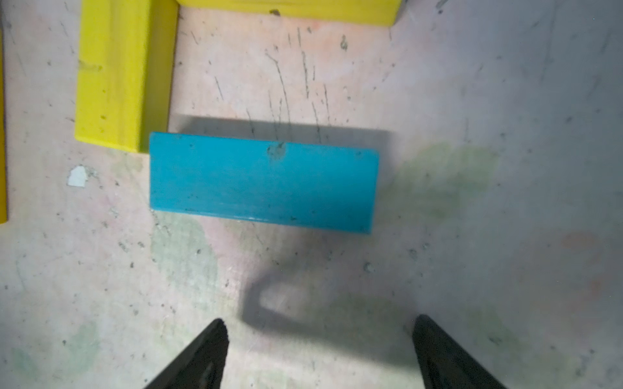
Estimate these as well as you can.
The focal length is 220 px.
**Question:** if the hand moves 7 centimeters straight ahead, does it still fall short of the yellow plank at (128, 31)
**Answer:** Nope

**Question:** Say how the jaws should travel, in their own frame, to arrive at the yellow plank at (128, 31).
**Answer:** Move 7.2 centimeters to the left, 10.5 centimeters up and 3.9 centimeters forward.

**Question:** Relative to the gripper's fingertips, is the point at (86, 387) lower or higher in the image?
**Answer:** The point at (86, 387) is lower in the image.

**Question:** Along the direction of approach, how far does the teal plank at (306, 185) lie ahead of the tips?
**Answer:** 1.4 centimeters from the fingertips.

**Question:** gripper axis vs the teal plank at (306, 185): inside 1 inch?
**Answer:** Nope

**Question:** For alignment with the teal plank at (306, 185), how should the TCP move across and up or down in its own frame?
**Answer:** In the tool frame, pointing the fingers straight at the teal plank at (306, 185) calls for a shift of 0.4 centimeters to the left and 5.6 centimeters up.

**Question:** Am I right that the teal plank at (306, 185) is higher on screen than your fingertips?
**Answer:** Yep.

